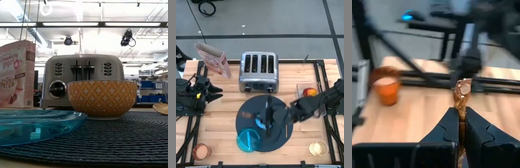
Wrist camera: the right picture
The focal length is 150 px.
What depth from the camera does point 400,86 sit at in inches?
23.78

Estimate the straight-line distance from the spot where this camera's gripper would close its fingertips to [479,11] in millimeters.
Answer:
244

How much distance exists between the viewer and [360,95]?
520 millimetres

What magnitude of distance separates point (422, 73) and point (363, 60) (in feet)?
0.658

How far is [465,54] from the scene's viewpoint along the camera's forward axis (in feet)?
1.751

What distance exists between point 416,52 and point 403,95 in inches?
70.45

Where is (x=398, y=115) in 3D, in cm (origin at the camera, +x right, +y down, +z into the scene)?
(-12.4, 10.5, 50.5)

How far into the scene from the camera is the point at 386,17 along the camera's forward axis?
2956 mm

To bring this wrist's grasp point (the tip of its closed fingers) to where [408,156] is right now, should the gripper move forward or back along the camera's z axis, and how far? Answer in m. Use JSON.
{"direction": "back", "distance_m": 0.072}

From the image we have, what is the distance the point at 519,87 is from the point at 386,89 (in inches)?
22.23

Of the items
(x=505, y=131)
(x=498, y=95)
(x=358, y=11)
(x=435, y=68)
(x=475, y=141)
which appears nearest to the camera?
(x=475, y=141)

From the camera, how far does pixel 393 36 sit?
2.528 m

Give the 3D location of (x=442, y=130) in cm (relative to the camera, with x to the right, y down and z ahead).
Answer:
(0.3, 2.1, 6.8)

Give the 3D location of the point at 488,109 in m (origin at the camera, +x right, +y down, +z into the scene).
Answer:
(0.202, 0.098, 0.564)

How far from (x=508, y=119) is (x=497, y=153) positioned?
1.838 ft

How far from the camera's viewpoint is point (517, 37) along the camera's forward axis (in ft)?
0.904

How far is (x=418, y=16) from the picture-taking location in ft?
3.032

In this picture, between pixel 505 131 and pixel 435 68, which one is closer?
pixel 505 131

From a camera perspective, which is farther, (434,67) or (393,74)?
(434,67)

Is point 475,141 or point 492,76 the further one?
point 492,76

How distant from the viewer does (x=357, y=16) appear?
413mm

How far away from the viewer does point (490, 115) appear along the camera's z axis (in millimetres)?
547

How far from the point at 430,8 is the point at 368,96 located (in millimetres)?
745

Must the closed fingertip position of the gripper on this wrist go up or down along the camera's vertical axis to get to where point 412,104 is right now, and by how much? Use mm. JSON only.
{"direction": "down", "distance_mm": 53}

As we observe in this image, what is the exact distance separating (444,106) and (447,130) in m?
0.490

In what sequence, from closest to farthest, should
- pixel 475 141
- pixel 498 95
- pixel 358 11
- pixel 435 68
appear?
pixel 475 141 < pixel 358 11 < pixel 498 95 < pixel 435 68

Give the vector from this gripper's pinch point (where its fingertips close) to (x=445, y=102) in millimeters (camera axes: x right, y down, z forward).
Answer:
(17, 52, 457)
